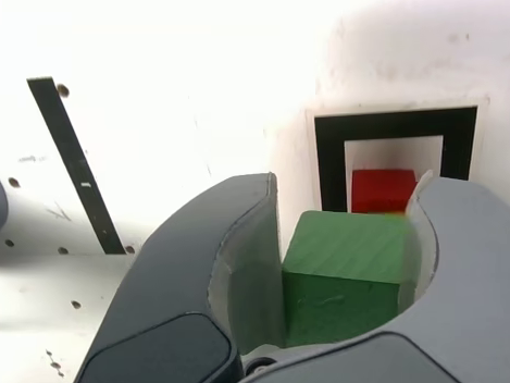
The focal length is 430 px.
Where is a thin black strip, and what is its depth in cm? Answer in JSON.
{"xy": [52, 108], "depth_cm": 29.4}
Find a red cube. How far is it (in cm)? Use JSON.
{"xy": [381, 189], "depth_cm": 26.4}
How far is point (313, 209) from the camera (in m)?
0.307
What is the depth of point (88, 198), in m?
0.333
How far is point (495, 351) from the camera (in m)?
0.059
